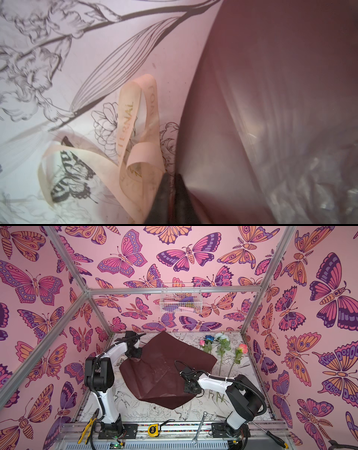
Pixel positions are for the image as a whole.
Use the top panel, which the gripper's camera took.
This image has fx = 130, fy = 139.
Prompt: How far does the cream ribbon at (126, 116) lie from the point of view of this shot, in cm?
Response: 14.9 cm.

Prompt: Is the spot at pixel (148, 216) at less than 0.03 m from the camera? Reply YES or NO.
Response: NO.

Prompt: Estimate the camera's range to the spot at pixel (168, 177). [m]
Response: 0.087 m.

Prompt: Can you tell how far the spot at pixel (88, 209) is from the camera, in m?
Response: 0.165 m.

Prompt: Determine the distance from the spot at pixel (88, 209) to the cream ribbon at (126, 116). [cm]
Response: 12.9 cm.

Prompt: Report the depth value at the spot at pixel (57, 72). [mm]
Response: 149 mm.

